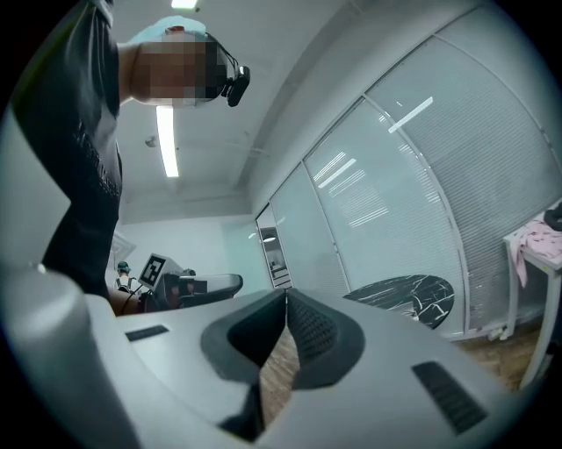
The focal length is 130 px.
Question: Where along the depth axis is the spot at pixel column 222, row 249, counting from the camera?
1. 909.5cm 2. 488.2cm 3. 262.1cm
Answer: 3

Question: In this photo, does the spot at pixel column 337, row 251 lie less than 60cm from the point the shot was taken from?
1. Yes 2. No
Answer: 2

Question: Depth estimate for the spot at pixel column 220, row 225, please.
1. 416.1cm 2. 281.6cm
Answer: 2

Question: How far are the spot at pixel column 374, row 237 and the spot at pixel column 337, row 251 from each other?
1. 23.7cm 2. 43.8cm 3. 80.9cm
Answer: 2

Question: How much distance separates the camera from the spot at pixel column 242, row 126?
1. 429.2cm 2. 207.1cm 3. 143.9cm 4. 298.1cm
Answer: 2

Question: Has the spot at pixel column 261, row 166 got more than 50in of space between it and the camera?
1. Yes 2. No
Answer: 1

